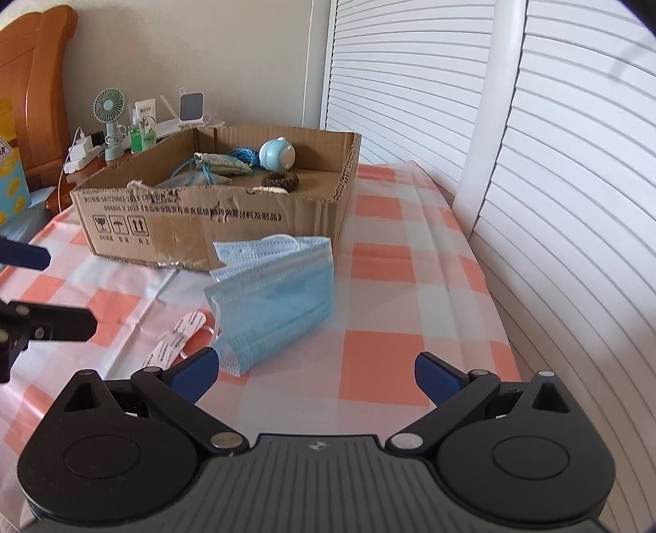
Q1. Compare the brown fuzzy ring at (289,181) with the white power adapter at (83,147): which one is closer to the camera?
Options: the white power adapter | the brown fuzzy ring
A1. the brown fuzzy ring

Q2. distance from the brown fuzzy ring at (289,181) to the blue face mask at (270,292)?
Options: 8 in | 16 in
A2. 8 in

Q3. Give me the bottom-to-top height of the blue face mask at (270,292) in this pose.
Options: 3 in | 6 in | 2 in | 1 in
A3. 2 in

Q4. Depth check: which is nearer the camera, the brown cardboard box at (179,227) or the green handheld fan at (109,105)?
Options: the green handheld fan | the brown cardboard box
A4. the brown cardboard box

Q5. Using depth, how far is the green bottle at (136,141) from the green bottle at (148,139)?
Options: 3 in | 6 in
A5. 3 in

